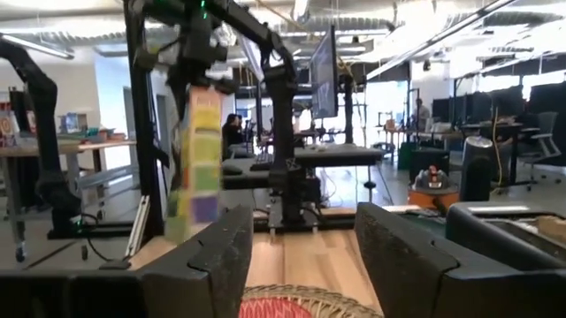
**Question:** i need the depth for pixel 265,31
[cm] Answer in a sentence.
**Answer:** The z-distance from the camera to pixel 265,31 is 64.0 centimetres.

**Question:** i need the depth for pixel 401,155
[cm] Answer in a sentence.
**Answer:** The z-distance from the camera to pixel 401,155 is 494.7 centimetres.

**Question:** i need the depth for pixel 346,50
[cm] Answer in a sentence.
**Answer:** The z-distance from the camera to pixel 346,50 is 500.8 centimetres.

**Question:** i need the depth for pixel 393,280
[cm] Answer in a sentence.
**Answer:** The z-distance from the camera to pixel 393,280 is 7.9 centimetres.

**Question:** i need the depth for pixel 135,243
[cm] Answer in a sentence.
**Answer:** The z-distance from the camera to pixel 135,243 is 64.9 centimetres.

